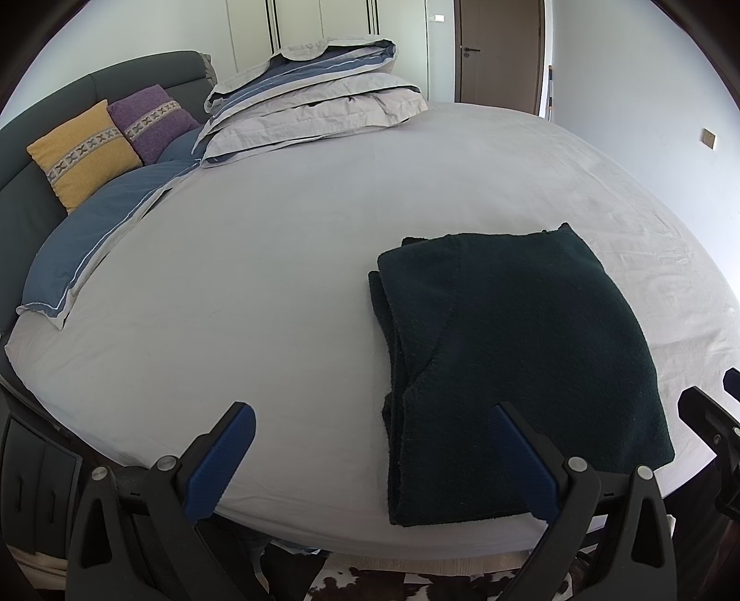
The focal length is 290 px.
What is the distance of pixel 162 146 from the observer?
764 mm

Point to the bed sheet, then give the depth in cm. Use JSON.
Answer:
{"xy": [277, 258], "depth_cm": 32.4}

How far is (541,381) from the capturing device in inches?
7.31

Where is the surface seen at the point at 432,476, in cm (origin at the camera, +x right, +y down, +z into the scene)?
(3.9, 9.8, 15.5)

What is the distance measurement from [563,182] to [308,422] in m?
0.630

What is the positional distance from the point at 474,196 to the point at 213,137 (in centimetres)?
78.7

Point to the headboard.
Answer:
(69, 92)

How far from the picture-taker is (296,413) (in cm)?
20.0

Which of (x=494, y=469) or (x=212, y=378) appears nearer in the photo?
(x=494, y=469)

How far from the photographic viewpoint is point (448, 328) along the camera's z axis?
0.229 metres

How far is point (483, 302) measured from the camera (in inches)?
9.56

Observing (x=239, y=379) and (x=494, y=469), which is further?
(x=239, y=379)

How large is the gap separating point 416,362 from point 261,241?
271mm

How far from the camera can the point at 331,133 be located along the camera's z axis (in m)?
0.657

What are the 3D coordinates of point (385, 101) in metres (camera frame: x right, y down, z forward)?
(0.045, -0.612, 0.619)

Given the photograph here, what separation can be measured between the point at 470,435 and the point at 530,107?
3.181 meters

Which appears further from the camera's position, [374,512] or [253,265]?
[253,265]

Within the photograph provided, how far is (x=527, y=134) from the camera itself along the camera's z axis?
691 mm

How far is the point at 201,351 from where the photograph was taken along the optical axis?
0.243 m
